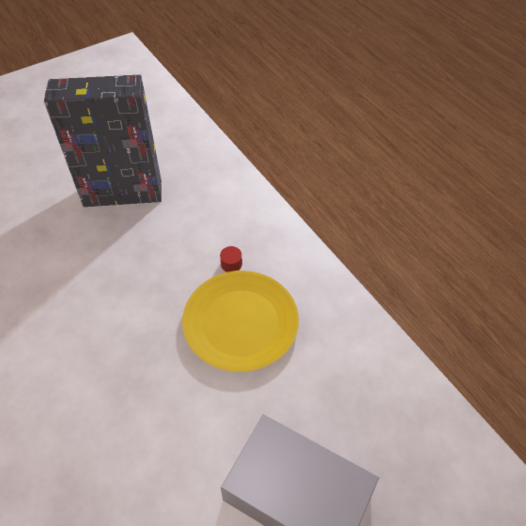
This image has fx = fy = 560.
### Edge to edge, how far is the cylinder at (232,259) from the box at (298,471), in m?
0.21

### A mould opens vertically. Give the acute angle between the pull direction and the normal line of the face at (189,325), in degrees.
24

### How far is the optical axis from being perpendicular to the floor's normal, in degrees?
54

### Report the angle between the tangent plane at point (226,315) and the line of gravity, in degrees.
90

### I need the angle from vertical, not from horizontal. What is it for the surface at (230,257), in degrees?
89

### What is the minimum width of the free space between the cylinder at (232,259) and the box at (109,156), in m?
0.13

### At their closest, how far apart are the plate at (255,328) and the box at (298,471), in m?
0.06

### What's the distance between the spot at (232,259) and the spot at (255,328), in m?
0.09

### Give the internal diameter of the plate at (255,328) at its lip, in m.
0.13

